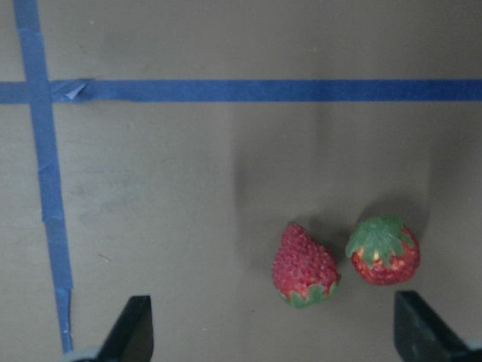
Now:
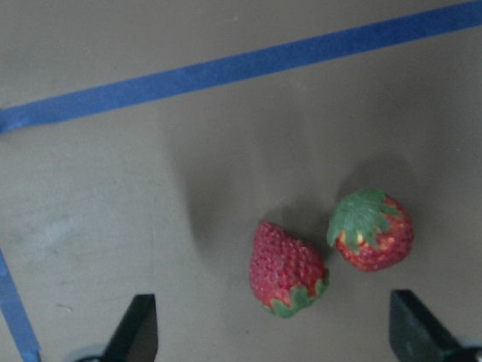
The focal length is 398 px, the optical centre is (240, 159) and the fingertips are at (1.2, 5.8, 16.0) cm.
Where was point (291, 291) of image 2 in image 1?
[310, 287]
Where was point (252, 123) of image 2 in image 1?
[305, 139]
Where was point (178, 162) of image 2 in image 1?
[234, 158]
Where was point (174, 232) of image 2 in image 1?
[214, 215]
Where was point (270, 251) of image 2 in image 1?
[297, 250]
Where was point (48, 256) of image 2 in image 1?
[101, 212]
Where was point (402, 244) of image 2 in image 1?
[409, 268]
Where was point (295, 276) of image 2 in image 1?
[316, 276]
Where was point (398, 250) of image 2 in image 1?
[405, 273]
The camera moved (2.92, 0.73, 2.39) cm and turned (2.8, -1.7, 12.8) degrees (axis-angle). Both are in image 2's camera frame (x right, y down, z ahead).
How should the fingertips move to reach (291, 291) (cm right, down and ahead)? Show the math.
Match in image 1: (310, 287)
Lens distortion: small
Without the rotation = (310, 287) rotated by (-2.8, 1.7, -12.8) degrees = (353, 289)
Shift in x = 353 - 291 = 62 px
Pixels from centre = 353 - 240 = 113 px
Depth = (focal length · move right - pixels from centre · move ahead) / shift = (398 · 2.92 - 113 · 2.39) / 62 = (1162.16 - 270.07) / 62 = 892.09 / 62 = 14.4 cm
Right of the camera = (x - centre x) · depth / focal length = (291 - 240) · 14.4 / 398 = 1.8 cm
Down from the camera = (y - centre y) · depth / focal length = (291 - 159) · 14.4 / 398 = 4.8 cm
Offset = (right, down, depth) - fingertips = (1.8, 4.8, 14.4) - (1.2, 5.8, 16.0) = (0.6, -1.0, -1.6) cm
Would the fingertips close on that exact spot? maybe
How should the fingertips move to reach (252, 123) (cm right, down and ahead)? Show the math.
Match in image 1: (305, 139)
Lens distortion: small
Without the rotation = (305, 139) rotated by (-2.8, 1.7, -12.8) degrees = (313, 143)
Shift in x = 313 - 252 = 61 px
Pixels from centre = 313 - 240 = 73 px
Depth = (focal length · move right - pixels from centre · move ahead) / shift = (398 · 2.92 - 73 · 2.39) / 61 = (1162.16 - 174.47) / 61 = 987.69 / 61 = 16.2 cm
Right of the camera = (x - centre x) · depth / focal length = (252 - 240) · 16.2 / 398 = 0.5 cm
Down from the camera = (y - centre y) · depth / focal length = (123 - 159) · 16.2 / 398 = -1.5 cm
Offset = (right, down, depth) - fingertips = (0.5, -1.5, 16.2) - (1.2, 5.8, 16.0) = (-0.7, -7.3, 0.2) cm
Would the fingertips close on that exact spot? no
